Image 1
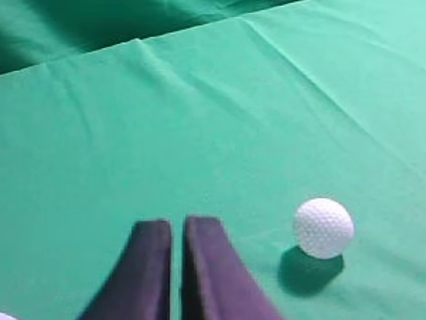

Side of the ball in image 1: right.
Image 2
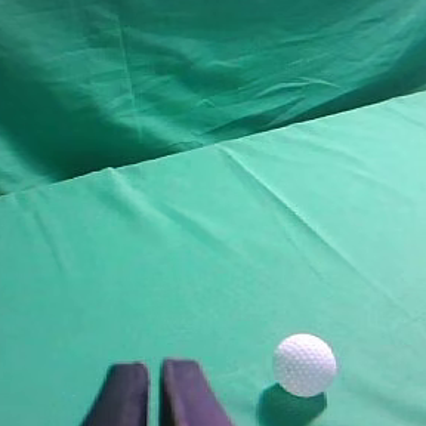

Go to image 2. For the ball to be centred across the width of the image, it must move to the left.
